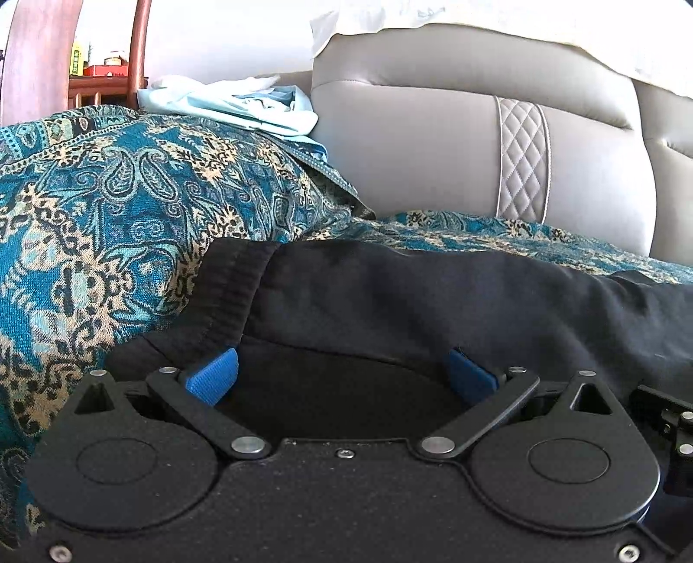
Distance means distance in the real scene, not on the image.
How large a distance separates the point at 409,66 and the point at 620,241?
483mm

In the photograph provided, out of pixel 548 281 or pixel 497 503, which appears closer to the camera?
pixel 497 503

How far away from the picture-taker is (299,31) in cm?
69.8

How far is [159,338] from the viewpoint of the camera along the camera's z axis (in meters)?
0.142

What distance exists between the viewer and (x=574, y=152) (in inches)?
15.81

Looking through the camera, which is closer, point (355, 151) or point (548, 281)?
point (548, 281)

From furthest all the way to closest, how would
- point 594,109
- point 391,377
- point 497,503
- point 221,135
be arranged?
point 594,109
point 221,135
point 391,377
point 497,503

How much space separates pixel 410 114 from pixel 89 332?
499 millimetres

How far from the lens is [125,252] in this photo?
0.164 meters

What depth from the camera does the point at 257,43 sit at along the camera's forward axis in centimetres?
73.2

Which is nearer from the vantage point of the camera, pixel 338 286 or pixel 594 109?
pixel 338 286

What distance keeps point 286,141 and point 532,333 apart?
414 millimetres

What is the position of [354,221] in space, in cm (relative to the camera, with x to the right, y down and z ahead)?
(1.1, -6.8, 41.9)

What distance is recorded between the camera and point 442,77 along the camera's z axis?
1.523 feet

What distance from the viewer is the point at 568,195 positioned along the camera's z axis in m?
0.413

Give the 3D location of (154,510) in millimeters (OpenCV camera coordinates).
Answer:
(-32, 40, 36)

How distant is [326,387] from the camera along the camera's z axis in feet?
0.431

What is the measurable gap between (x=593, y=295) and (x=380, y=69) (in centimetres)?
50.1

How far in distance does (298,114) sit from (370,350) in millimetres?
450

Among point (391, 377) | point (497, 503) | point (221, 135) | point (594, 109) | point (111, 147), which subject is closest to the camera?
point (497, 503)

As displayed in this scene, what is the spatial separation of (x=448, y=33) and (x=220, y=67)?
2.245ft

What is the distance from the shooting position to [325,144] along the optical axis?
502 millimetres

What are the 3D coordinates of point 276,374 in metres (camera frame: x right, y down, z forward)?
(-0.030, 0.044, 0.137)
